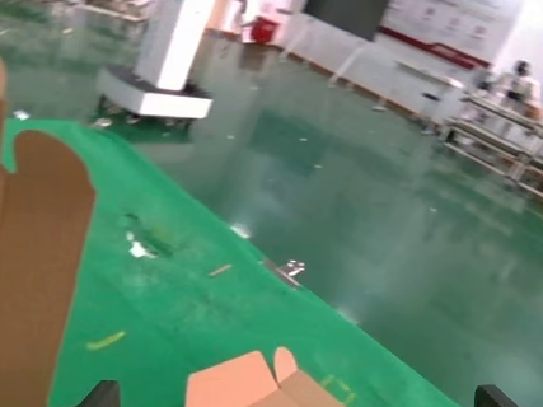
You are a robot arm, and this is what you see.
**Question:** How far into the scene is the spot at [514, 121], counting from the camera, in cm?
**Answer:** 505.8 centimeters

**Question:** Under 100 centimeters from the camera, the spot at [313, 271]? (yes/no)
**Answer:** No

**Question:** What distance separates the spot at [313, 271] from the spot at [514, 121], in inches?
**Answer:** 147.4 inches

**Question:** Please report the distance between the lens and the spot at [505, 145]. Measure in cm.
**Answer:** 517.4 centimeters

